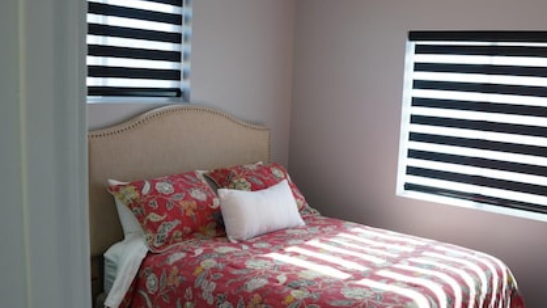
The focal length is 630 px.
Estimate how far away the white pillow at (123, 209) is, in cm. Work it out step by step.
Edges: (114, 179), (131, 239)
Actual span ≈ 33.0 cm
Span in the image = √((131 − 114)² + (239 − 179)²) = 62 px
Depth = focal length × actual span ÷ span in the image = 630 × 33.0 ÷ 62 = 335.3 cm
